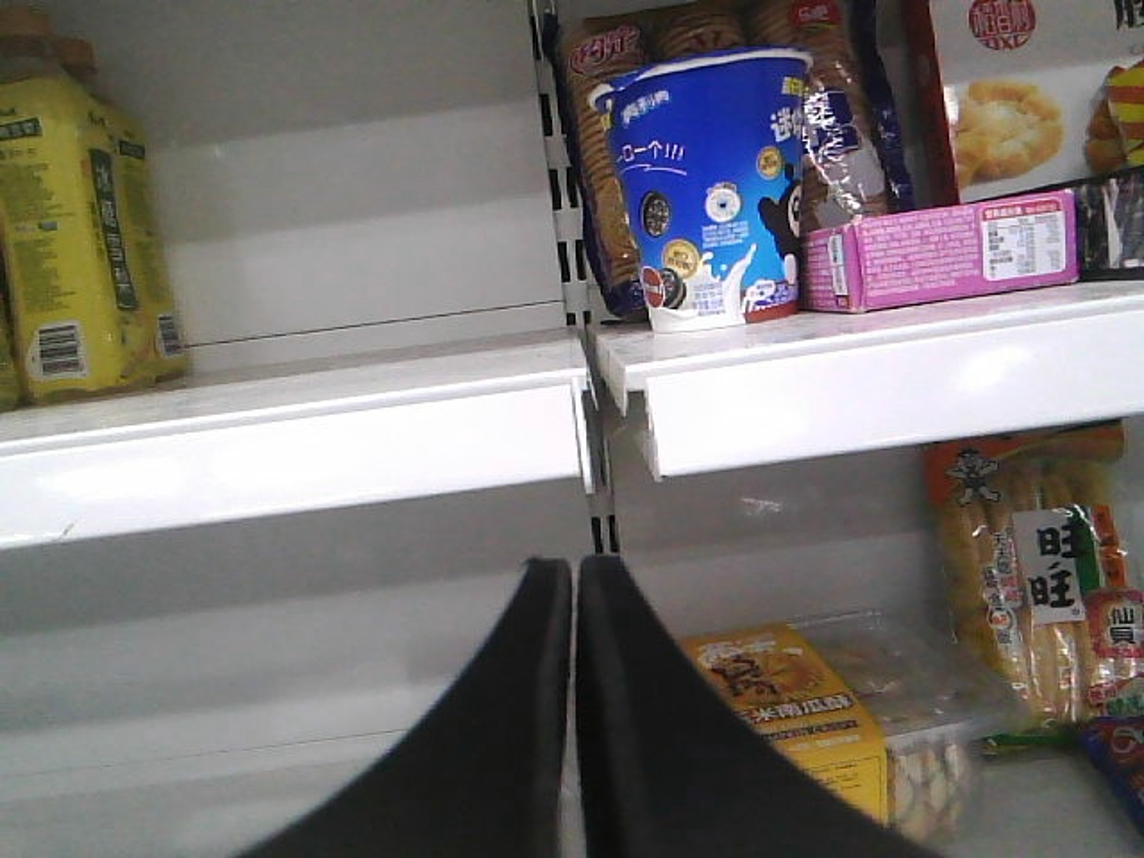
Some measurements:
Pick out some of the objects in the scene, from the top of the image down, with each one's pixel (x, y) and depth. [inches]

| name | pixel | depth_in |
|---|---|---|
| white cookie box | [1068, 49] | 21.0 |
| brown snack bag | [596, 52] | 20.6 |
| blue paper bucket | [705, 149] | 14.1 |
| dark blue snack bag | [896, 151] | 20.9 |
| brown snack bag | [844, 174] | 20.1 |
| yellow food package | [143, 245] | 21.8 |
| pink box | [925, 256] | 13.1 |
| yellow food package | [81, 328] | 19.2 |
| yellow food package | [1043, 590] | 22.3 |
| yellow food package | [771, 676] | 19.6 |

